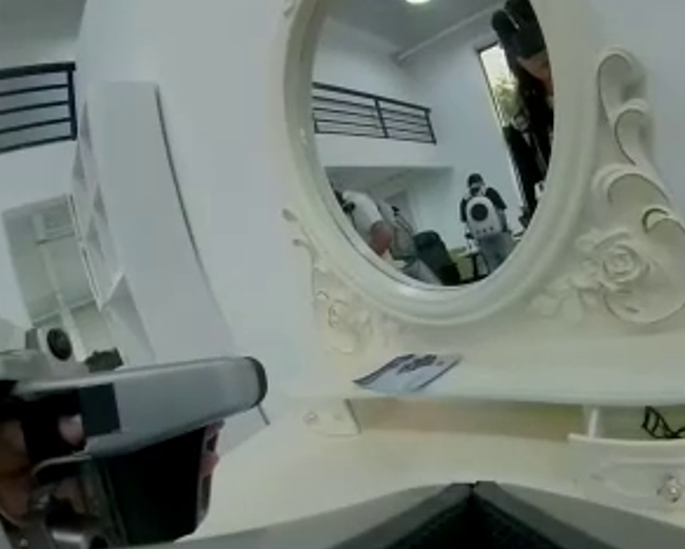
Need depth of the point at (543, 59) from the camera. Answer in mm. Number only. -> 333
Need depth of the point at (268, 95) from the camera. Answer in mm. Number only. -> 666
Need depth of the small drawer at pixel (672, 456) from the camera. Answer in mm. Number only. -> 162
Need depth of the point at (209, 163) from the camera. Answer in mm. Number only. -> 1054
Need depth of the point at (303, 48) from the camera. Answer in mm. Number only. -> 613
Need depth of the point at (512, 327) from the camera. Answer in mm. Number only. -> 432
